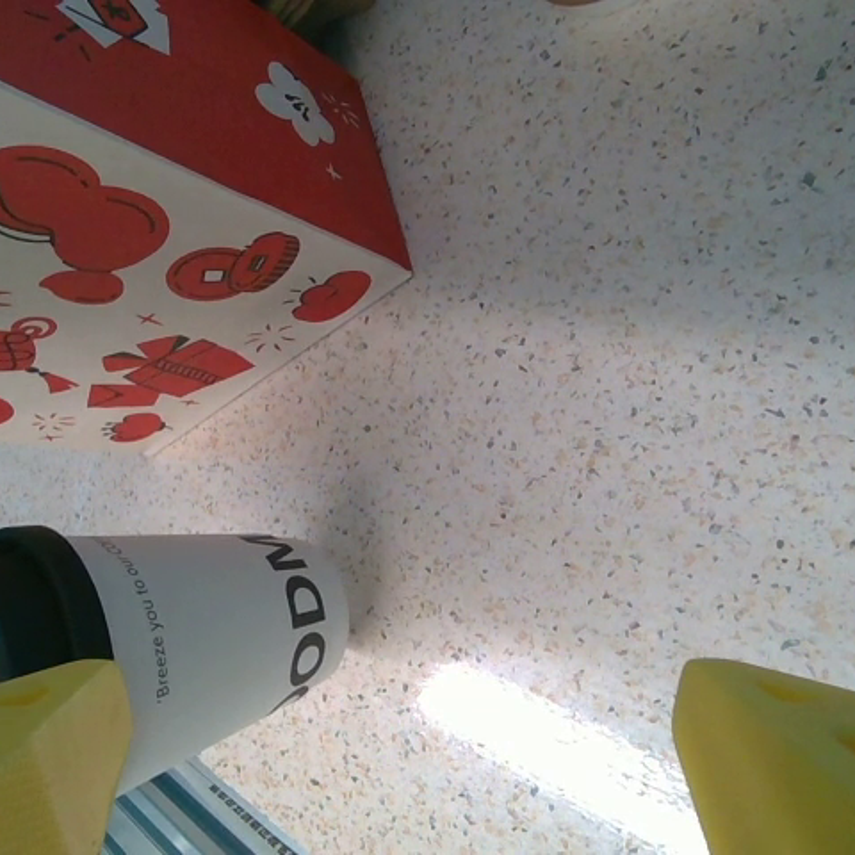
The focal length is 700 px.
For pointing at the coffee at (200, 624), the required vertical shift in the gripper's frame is down.
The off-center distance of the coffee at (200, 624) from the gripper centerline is 5.8 centimetres left.
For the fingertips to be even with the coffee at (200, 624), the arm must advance 9.2 centimetres.
